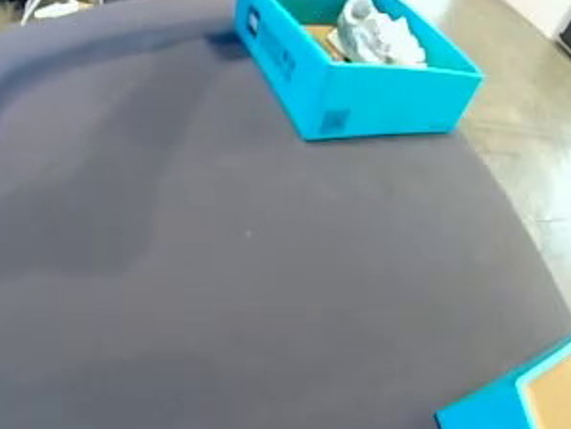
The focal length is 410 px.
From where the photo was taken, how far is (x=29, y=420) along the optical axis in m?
0.30

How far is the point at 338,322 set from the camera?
17.16 inches

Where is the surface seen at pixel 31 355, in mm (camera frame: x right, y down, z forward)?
(-268, 136, 344)

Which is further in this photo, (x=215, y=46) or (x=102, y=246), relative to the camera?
(x=215, y=46)

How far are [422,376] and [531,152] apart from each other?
2439 mm

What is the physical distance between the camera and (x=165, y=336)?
0.39 meters

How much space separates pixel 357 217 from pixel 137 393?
34.8cm

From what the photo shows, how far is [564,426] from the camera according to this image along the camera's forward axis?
1.340ft

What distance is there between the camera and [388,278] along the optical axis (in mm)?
484

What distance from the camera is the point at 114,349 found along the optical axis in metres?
0.37

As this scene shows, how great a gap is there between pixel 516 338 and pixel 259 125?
478 mm

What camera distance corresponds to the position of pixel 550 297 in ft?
1.76

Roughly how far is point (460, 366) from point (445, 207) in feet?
0.80

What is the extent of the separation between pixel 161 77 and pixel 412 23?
1.566 ft

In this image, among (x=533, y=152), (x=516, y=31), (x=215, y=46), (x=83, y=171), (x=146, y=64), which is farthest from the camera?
(x=516, y=31)

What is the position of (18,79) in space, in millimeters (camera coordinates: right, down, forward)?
(-477, -288, 610)

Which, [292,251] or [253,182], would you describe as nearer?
[292,251]

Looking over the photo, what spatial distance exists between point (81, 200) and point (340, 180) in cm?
34.7

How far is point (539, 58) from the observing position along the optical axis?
139.66 inches

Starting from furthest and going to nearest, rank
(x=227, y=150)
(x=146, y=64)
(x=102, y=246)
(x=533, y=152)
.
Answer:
(x=533, y=152) → (x=146, y=64) → (x=227, y=150) → (x=102, y=246)

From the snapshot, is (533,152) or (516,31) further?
(516,31)

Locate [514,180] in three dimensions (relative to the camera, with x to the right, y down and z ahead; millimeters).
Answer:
(1283, -259, 2023)

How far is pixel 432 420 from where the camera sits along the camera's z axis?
388 mm
